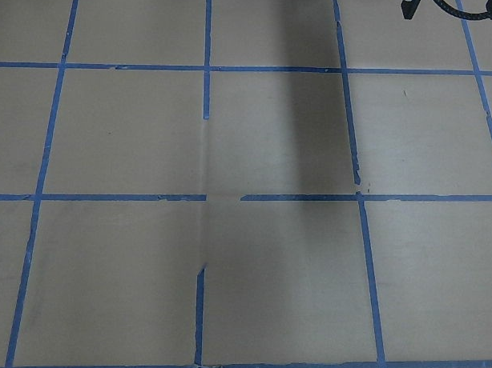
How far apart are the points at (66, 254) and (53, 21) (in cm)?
43.2
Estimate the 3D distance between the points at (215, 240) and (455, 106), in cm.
46.8
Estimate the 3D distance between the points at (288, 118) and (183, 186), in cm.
21.0
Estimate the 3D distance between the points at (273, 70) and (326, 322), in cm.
42.5
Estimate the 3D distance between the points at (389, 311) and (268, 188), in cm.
24.8
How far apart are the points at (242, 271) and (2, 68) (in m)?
0.533
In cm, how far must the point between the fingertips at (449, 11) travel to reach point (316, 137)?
37.3
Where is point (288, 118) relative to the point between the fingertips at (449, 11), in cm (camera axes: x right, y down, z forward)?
-14.3, 11.3, 35.0
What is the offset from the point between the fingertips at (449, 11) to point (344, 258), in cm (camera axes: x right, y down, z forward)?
-6.9, 31.9, 23.4
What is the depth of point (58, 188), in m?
0.851
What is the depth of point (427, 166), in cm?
89.8
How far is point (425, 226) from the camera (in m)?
0.847
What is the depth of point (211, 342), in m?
0.750
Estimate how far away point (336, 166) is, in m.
0.891
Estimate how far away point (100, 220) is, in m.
0.829
